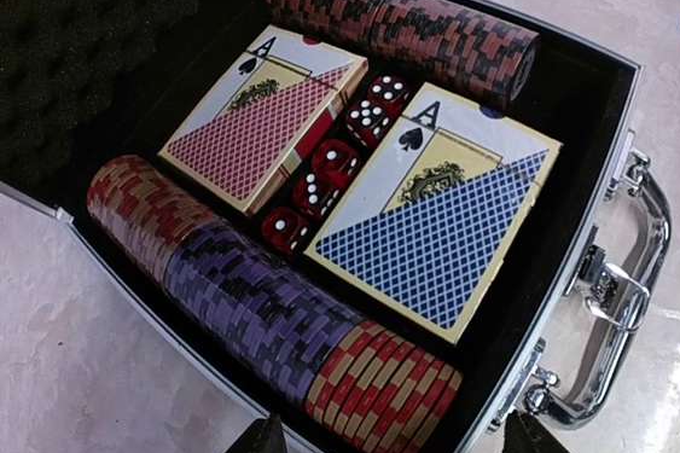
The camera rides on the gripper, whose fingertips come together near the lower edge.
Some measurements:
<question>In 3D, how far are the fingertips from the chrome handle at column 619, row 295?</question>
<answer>11.0 centimeters.</answer>
